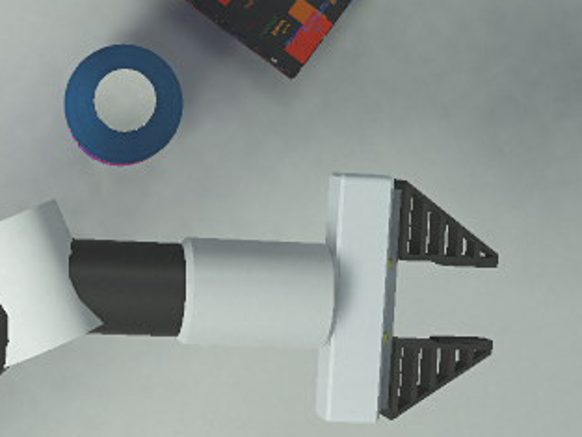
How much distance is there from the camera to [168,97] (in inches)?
39.99

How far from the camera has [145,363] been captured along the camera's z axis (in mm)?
1127

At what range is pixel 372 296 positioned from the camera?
92.7 cm

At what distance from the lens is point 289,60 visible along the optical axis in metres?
1.104

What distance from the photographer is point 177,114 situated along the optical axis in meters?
1.025
